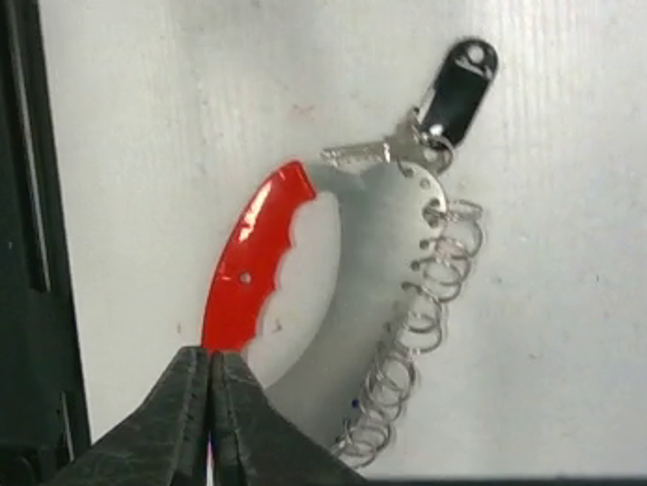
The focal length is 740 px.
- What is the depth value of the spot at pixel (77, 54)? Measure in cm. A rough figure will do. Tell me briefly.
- 34 cm.
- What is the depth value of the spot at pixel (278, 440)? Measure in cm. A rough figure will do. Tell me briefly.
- 9 cm.
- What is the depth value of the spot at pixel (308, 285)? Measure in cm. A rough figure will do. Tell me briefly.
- 35 cm.
